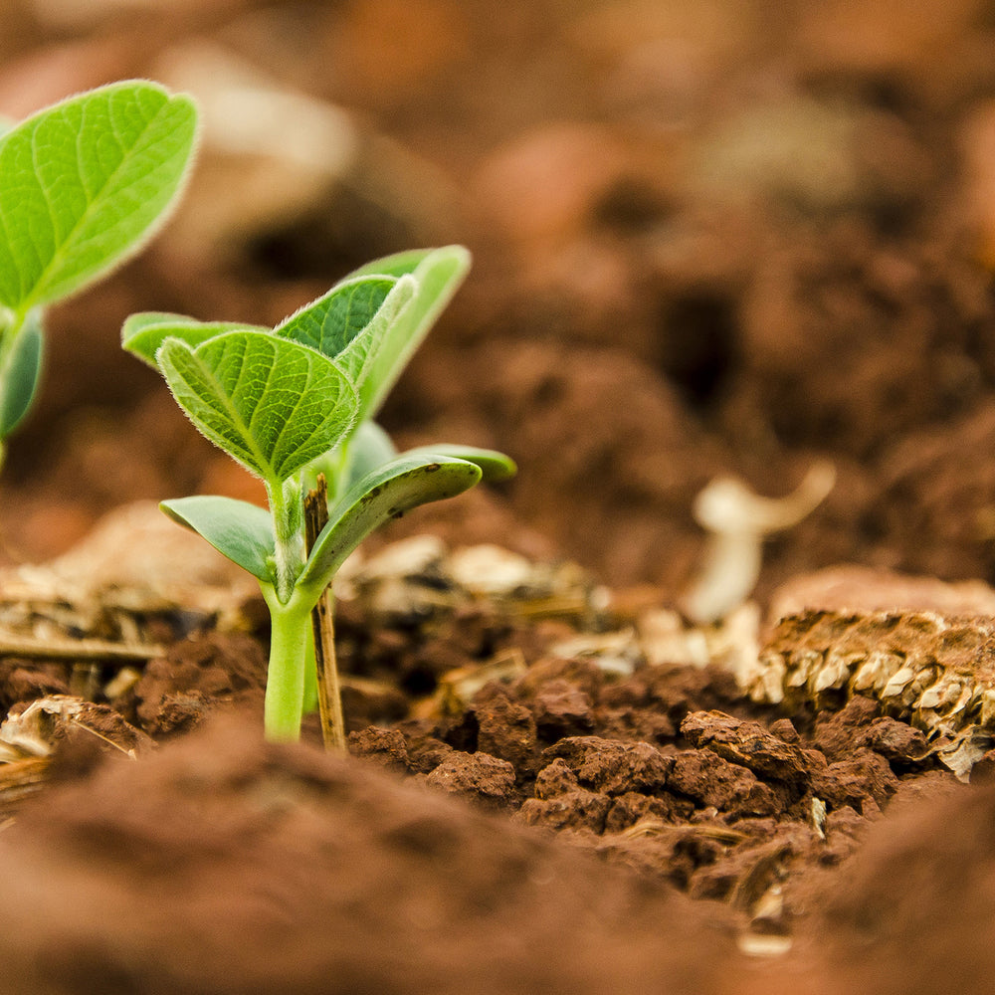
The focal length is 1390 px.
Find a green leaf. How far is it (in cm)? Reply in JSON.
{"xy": [262, 399], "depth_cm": 15.1}
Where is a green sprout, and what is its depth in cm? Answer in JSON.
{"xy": [309, 441], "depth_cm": 15.7}
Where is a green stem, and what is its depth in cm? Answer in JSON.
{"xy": [286, 666], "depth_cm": 16.1}
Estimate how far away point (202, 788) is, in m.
0.12
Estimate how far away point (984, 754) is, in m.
0.16
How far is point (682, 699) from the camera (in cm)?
18.3
